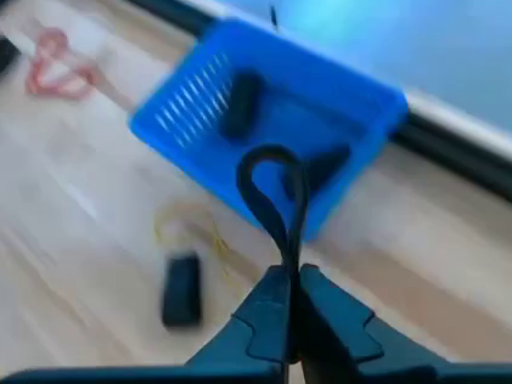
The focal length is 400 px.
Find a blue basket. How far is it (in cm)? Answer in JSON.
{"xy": [328, 107], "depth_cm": 28.1}
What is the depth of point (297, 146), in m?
0.294
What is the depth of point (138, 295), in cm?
28.8
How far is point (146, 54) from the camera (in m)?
0.380
